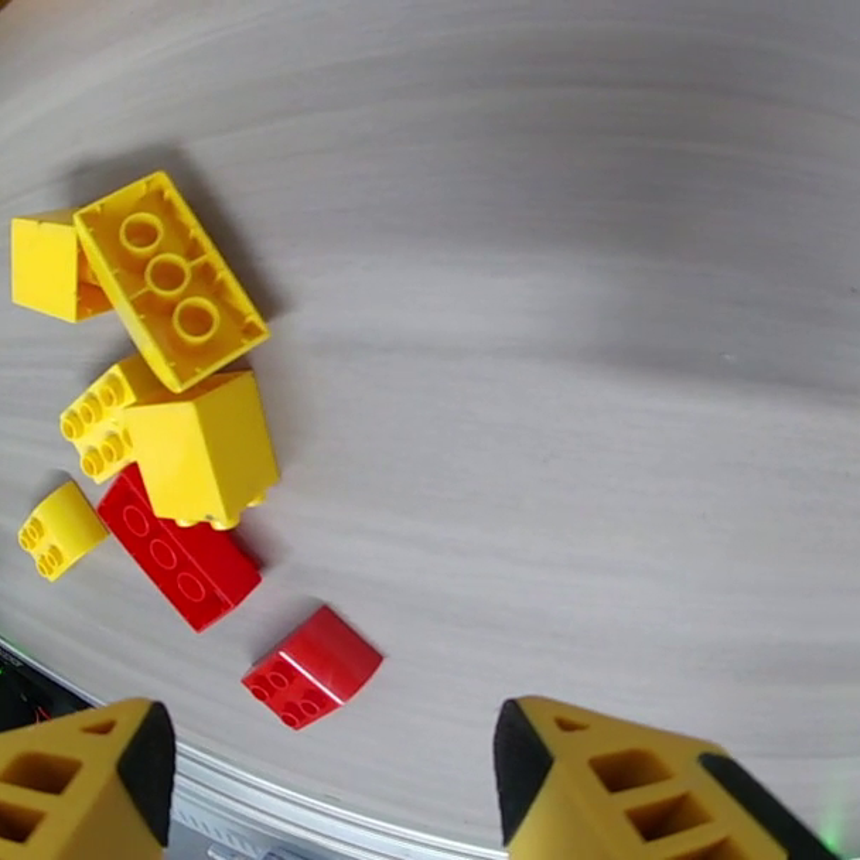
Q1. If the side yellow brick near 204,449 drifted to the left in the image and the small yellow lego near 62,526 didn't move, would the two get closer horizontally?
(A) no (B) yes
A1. B

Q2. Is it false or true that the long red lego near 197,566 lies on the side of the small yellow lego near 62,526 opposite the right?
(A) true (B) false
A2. B

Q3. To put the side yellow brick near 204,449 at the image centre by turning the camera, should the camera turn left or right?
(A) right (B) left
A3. B

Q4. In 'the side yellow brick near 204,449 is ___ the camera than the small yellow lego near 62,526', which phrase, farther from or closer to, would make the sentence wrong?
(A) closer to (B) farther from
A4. B

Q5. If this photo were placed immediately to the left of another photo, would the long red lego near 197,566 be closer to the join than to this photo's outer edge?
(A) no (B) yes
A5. A

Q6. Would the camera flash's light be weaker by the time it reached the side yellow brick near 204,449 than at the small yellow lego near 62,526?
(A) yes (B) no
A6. B

